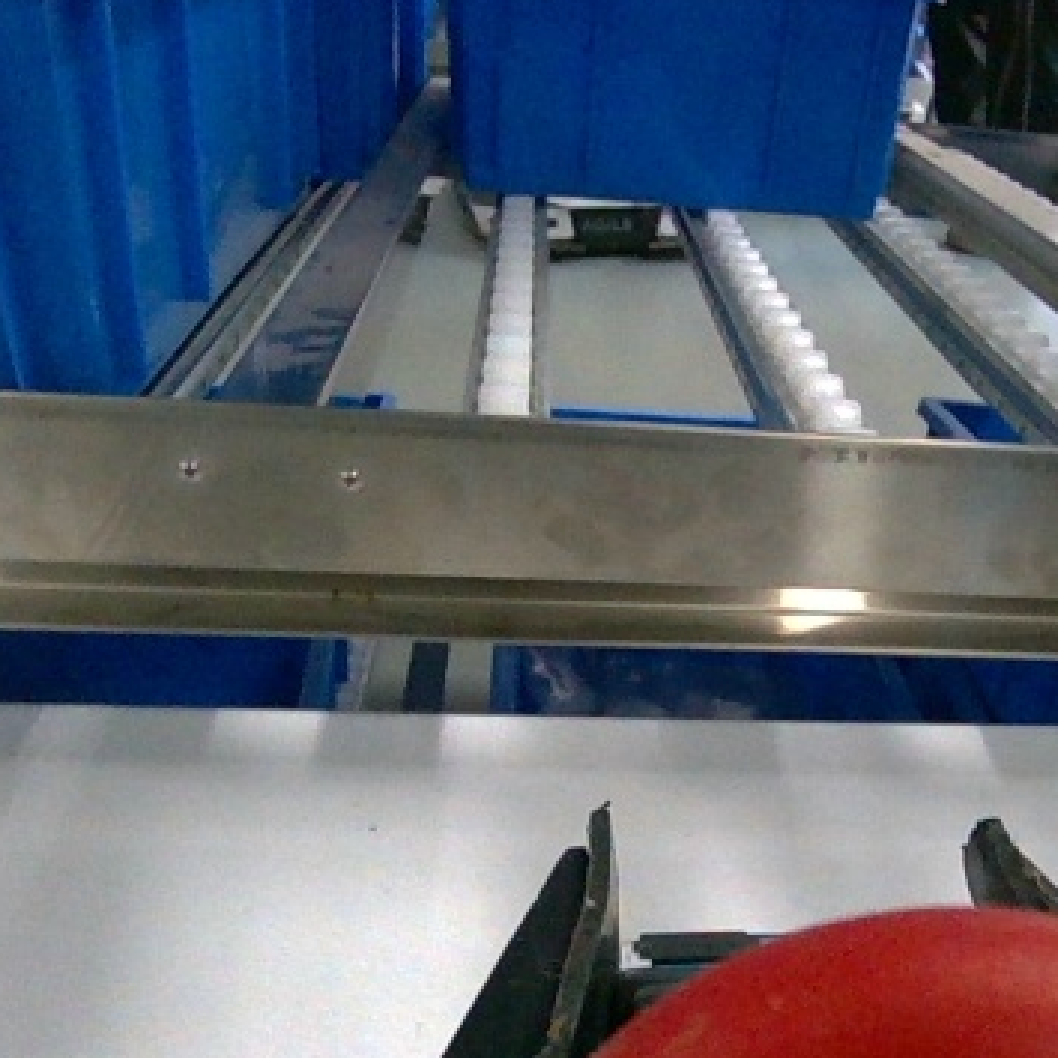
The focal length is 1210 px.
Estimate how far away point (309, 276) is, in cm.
57.5
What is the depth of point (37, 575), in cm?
45.1
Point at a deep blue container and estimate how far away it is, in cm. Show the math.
Location: (632, 70)
Edge pixels: (451, 55), (898, 92)
Size in pixels = sqrt((898 - 451)**2 + (92 - 55)**2) = 449 px
Physical size ~ 31.9 cm
Distance = focal length * physical size / size in pixels = 1210 * 31.9 / 449 = 86.0 cm
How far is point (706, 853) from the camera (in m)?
0.518
